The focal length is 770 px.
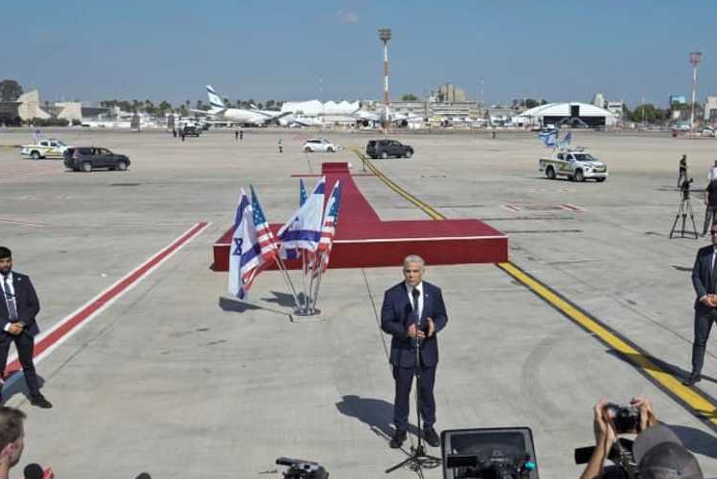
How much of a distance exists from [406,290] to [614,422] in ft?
13.0

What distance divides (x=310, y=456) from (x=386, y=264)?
9.05m

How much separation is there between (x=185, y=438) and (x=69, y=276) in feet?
29.9

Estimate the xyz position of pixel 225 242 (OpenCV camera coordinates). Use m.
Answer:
(-2.76, 0.07, 16.05)

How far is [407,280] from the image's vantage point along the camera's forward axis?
7.44m

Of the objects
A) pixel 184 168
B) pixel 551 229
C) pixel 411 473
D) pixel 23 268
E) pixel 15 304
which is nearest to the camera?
pixel 411 473

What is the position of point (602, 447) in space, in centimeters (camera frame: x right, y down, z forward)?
(107, 91, 326)

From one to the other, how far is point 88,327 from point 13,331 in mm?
3397

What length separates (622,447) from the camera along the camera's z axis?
11.1ft

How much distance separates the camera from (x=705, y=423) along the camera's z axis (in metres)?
7.60

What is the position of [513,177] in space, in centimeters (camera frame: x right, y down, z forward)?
(795, -315, 3917)

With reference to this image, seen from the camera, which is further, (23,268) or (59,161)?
(59,161)

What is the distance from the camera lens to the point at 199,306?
42.7 ft

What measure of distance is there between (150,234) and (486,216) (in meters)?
10.2

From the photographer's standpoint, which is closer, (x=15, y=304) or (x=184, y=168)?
(x=15, y=304)

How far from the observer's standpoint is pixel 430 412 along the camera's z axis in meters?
7.27

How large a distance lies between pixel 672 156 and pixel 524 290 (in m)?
49.4

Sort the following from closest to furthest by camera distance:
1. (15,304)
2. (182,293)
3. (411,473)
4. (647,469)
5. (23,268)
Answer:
(647,469), (411,473), (15,304), (182,293), (23,268)

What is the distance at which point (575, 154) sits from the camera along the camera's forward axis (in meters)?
37.3

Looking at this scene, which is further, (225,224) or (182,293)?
(225,224)

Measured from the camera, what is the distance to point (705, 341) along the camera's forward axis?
8525 millimetres

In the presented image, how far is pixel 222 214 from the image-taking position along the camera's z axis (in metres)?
25.1

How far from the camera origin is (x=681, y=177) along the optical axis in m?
32.2
